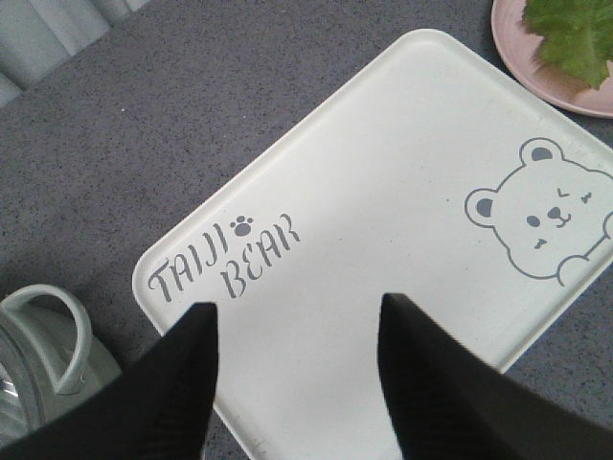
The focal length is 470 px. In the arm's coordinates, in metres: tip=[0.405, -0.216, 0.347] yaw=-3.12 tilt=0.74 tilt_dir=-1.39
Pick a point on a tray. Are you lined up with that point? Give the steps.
Tray: pixel (422, 186)
Where the gripper would land if it went straight down: (334, 365)
Error right in the image ~ 0.080 m
Error up in the image ~ 0.147 m
Image right, in the arm's axes = (cos(yaw), sin(yaw)) = (cos(-3.12), sin(-3.12)) = (-1.000, -0.022)
Image up, in the arm's axes = (-sin(yaw), cos(yaw)) = (0.022, -1.000)
Move = error right * image right + error up * image up = 0.080 * (-1.000, -0.022) + 0.147 * (0.022, -1.000) = (-0.077, -0.149) m
Target = tip + move = (0.405, -0.216) + (-0.077, -0.149) = (0.328, -0.365) m
Length of the move = sqrt((-0.077)**2 + (-0.149)**2) = 0.168 m
Lined up (within 0.02 m)? 0.168 >= 0.02, so no
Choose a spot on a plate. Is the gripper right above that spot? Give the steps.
Plate: pixel (548, 81)
Where the gripper would land if it went straight down: (334, 365)
Error right in the image ~ 0.196 m
Error up in the image ~ 0.241 m
Image right, in the arm's axes = (cos(yaw), sin(yaw)) = (cos(-3.12), sin(-3.12)) = (-1.000, -0.022)
Image up, in the arm's axes = (-sin(yaw), cos(yaw)) = (0.022, -1.000)
Move = error right * image right + error up * image up = 0.196 * (-1.000, -0.022) + 0.241 * (0.022, -1.000) = (-0.191, -0.245) m
Target = tip + move = (0.405, -0.216) + (-0.191, -0.245) = (0.214, -0.461) m
Length of the move = sqrt((-0.191)**2 + (-0.245)**2) = 0.311 m
Lined up (within 0.02 m)? 0.311 >= 0.02, so no
